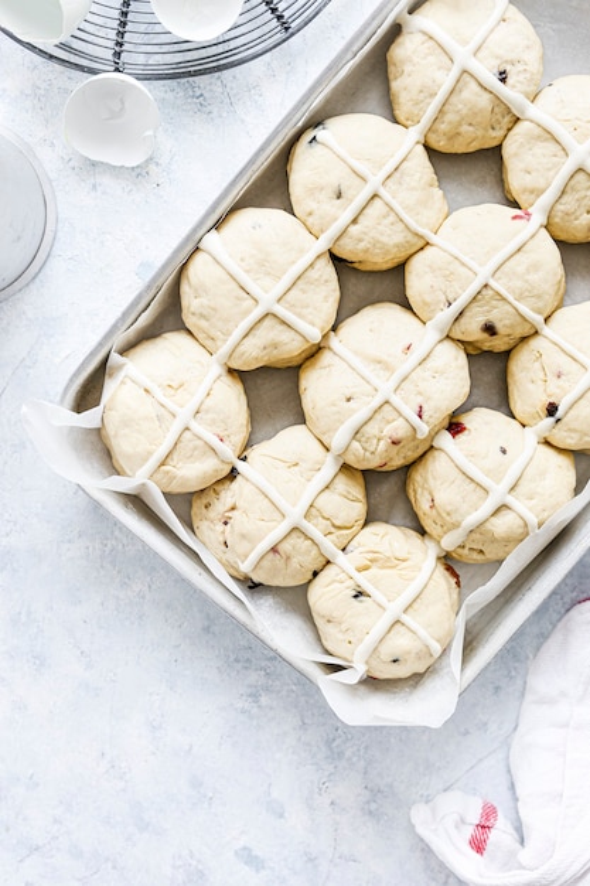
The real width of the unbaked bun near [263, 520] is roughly 7.5 centimeters.
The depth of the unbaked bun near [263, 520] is 69.0 centimeters.
